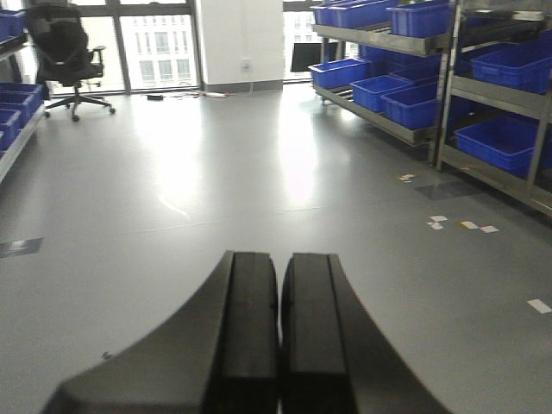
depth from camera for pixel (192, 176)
approx. 2.65 m
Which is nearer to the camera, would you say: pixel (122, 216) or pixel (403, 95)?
pixel (122, 216)
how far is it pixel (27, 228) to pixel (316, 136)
approx. 2.08 m
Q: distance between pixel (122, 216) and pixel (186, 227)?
approx. 0.37 m
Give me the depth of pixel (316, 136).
approx. 3.33 m
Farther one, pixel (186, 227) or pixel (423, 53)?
pixel (423, 53)
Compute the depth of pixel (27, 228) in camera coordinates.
approx. 2.08 m
